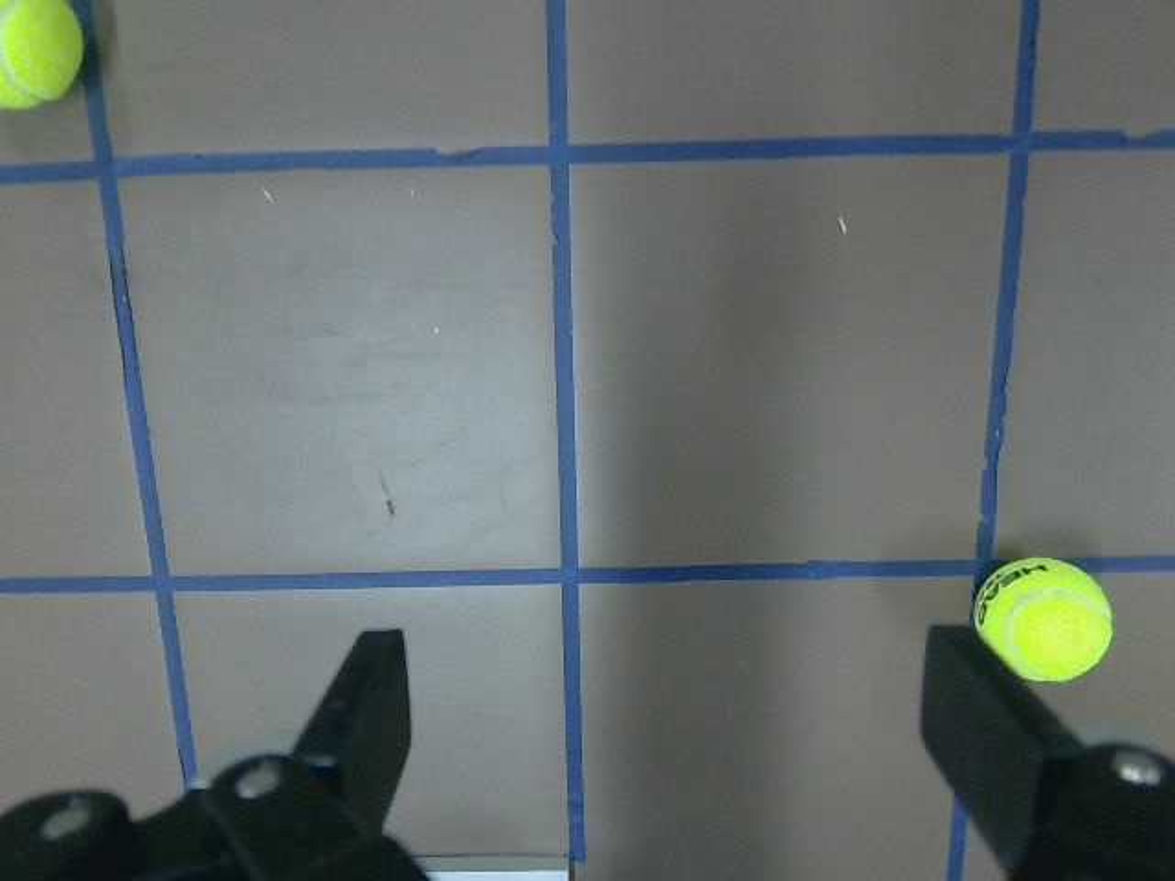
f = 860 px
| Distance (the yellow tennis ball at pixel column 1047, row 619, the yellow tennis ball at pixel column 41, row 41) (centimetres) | 57.1 |
